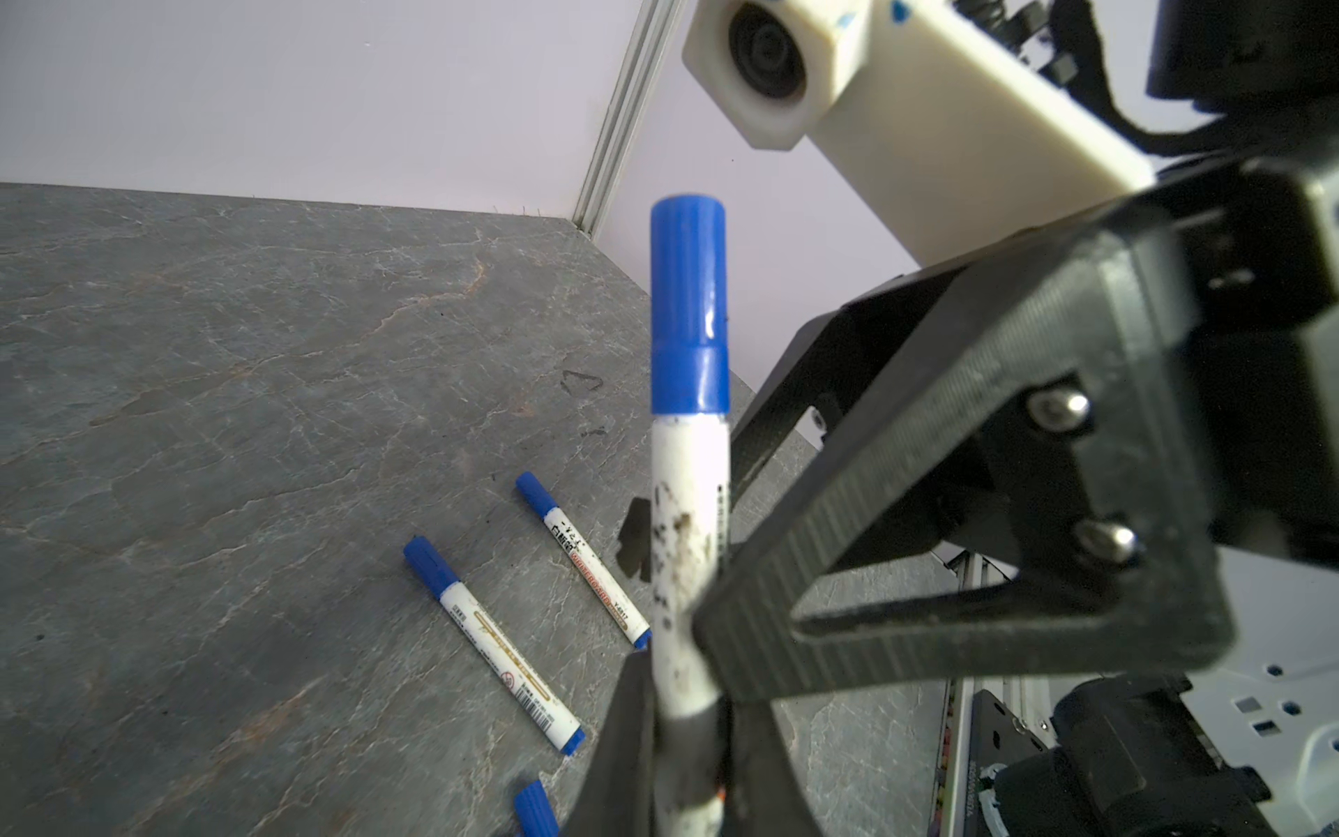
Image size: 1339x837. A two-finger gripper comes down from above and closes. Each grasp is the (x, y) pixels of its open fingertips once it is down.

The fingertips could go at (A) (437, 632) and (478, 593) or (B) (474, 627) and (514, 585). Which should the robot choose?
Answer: A

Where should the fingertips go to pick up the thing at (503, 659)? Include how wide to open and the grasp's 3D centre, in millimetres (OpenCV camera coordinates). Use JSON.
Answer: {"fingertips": [[457, 669], [512, 623]], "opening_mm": 35, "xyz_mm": [-104, 118, 255]}

